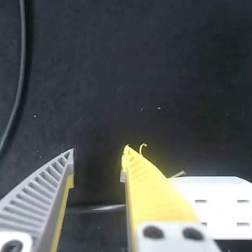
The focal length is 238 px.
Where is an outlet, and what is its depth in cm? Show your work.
Location: (217, 205)
Edges: (215, 176), (215, 239)
Apparent size = 239 − 176 = 63 px
Real size ≈ 3.1 cm
Depth = focal length × real size / apparent size = 238 × 3.1 / 63 = 11.7 cm
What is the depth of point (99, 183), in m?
0.140
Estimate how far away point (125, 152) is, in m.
0.119
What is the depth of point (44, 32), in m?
0.139
